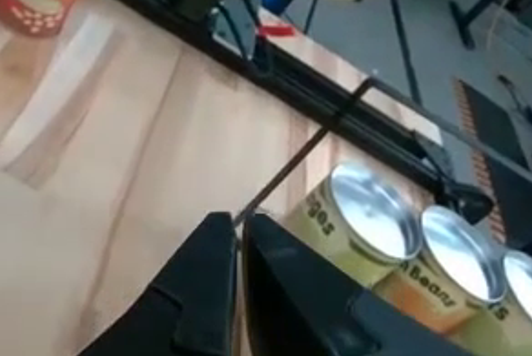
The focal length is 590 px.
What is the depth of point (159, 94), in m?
0.557
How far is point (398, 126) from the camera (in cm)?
72.4
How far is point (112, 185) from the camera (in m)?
0.451
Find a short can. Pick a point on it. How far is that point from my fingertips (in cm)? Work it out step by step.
Where the fingertips would meet: pixel (246, 251), depth ≈ 10.9 cm
Short can: pixel (352, 219), depth ≈ 32.9 cm
Forward = object depth − fingertip depth = 32.9 − 10.9 = 22.0 cm
Right of the fingertips ≈ 8.0 cm
Down from the fingertips ≈ 2.0 cm
Distance = √(forward² + right² + down²) = √(22.0² + 8.0² + 2.0²) = 23.5 cm
